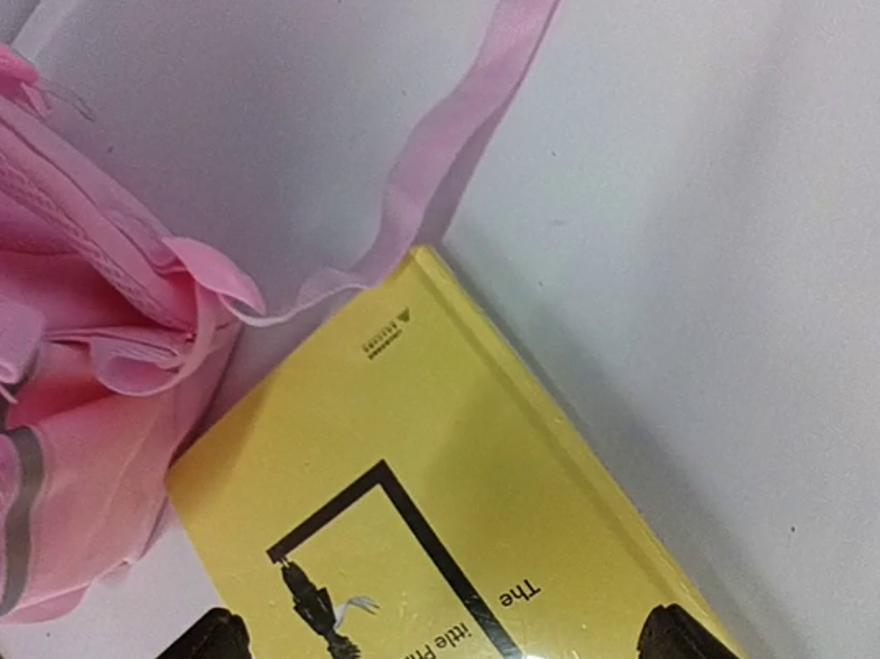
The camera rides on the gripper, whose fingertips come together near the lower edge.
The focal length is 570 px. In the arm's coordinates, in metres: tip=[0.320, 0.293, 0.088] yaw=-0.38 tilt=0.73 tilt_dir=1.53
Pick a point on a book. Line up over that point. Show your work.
Book: pixel (446, 579)
Where the gripper would land: (529, 572)
Error right in the picture ≈ -0.027 m
Error up in the picture ≈ -0.002 m
Picture right, in the arm's axes = (cos(yaw), sin(yaw)) = (cos(-0.38), sin(-0.38)) = (0.929, -0.371)
Picture up, in the arm's axes = (-sin(yaw), cos(yaw)) = (0.371, 0.929)
Move = error right × picture right + error up × picture up = -0.027 × (0.929, -0.371) + (-0.002) × (0.371, 0.929) = (-0.026, 0.008) m
New position = tip + move = (0.320, 0.293) + (-0.026, 0.008) = (0.294, 0.301) m
Length of the move = √((-0.026)² + 0.008²) = 0.027 m
Lined up to begin with (within 0.02 m)? 0.027 ≥ 0.02, so no
